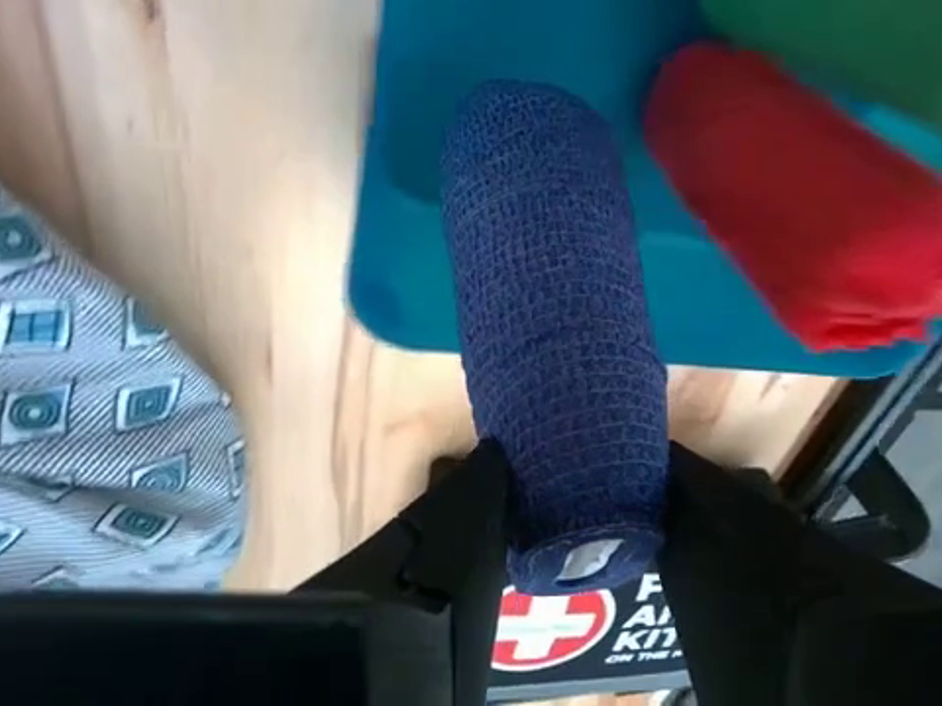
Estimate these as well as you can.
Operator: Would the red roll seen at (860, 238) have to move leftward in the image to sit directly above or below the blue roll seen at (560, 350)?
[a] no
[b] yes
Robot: b
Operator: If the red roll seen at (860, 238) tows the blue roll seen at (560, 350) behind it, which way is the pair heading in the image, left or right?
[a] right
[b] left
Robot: a
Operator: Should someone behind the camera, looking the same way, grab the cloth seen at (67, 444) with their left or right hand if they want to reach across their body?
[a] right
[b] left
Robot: a
